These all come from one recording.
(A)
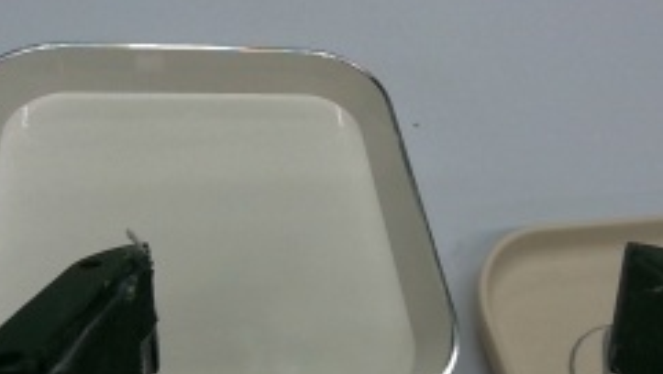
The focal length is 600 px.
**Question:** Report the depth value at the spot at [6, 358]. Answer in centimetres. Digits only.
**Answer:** 6.4

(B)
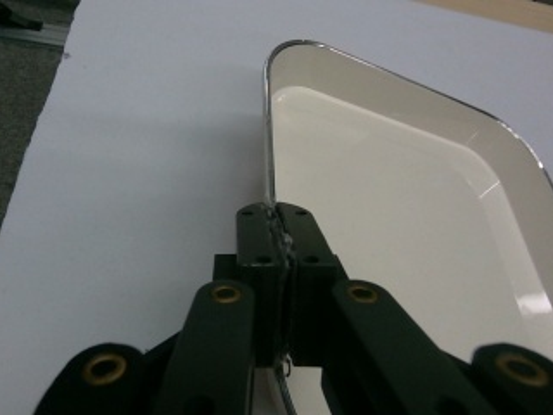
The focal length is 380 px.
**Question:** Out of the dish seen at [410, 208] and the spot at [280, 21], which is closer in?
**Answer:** dish seen at [410, 208]

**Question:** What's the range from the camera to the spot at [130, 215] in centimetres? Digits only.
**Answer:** 13.3

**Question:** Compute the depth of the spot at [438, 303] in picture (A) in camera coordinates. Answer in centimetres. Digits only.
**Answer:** 19.6

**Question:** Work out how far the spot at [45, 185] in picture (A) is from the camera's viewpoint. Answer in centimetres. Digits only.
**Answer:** 20.5

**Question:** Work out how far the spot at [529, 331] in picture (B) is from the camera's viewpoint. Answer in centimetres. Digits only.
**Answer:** 16.3

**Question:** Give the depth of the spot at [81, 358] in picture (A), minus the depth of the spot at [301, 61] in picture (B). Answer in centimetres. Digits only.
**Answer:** -10.2

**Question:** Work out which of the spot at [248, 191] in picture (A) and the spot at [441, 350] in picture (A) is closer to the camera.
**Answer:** spot at [441, 350] in picture (A)

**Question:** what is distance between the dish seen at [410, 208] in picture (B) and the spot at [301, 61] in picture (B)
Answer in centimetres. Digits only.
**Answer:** 8.3

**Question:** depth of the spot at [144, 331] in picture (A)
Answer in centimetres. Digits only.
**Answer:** 9.0

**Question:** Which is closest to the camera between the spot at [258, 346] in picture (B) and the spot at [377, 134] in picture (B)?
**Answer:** spot at [258, 346] in picture (B)

